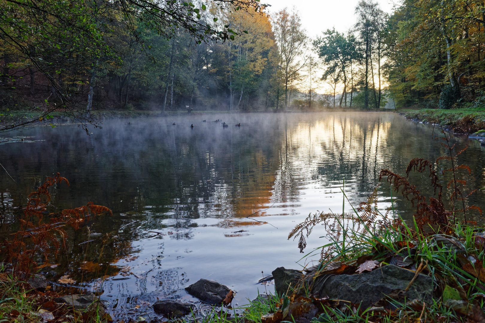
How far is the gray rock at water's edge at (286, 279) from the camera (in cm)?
277.7
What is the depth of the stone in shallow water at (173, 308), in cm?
295.1
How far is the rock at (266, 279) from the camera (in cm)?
344.9
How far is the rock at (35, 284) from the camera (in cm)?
323.6
